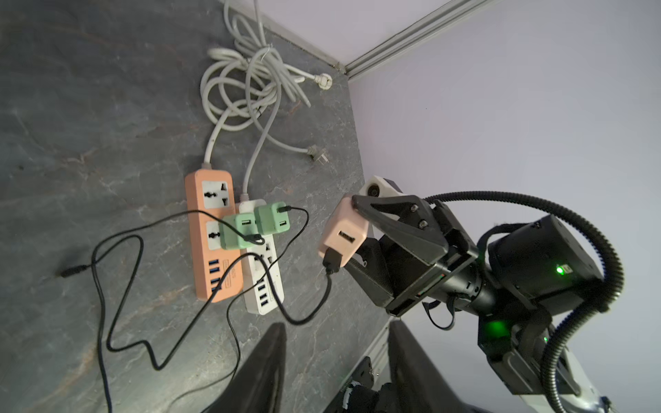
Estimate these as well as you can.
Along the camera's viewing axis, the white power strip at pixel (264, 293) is 13.7 in out.
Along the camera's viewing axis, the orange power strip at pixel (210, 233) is 11.8 in out.
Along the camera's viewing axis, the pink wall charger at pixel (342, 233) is 6.6 in out.
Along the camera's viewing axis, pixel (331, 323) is 20.0 in out.
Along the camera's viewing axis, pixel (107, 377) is 9.1 in out.
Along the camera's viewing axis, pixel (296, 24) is 20.8 in out.
